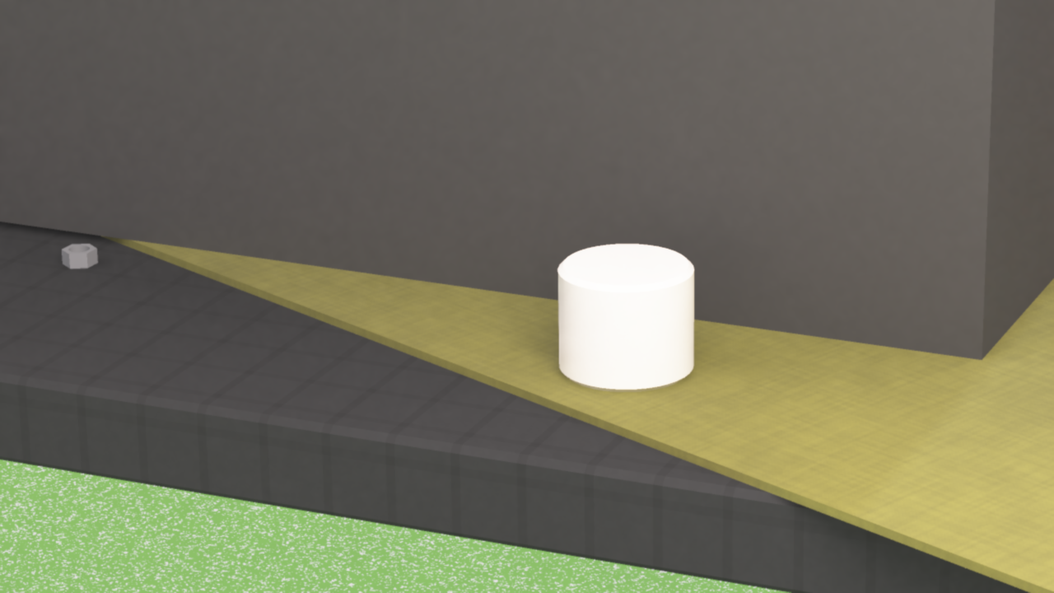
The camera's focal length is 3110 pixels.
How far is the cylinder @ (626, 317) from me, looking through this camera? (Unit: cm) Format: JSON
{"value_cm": 85.7}
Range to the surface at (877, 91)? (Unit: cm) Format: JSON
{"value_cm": 87.2}
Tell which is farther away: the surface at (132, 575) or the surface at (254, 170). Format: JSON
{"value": "surface at (132, 575)"}
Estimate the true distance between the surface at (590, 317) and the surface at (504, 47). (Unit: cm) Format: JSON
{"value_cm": 10.1}
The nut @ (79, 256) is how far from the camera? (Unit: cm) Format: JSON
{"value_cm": 97.7}
